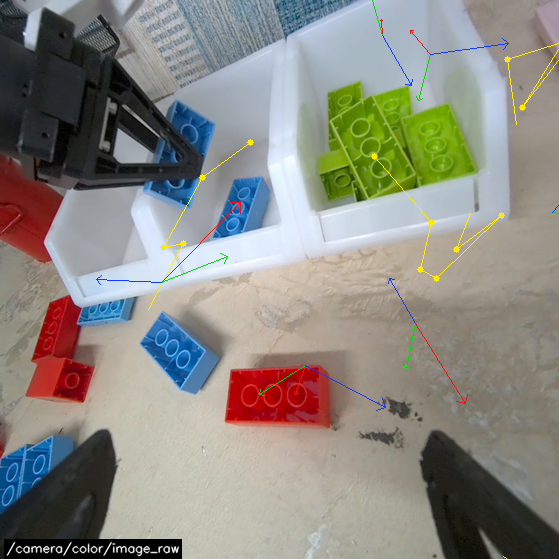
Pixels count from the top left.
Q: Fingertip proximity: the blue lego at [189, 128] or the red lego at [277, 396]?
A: the red lego
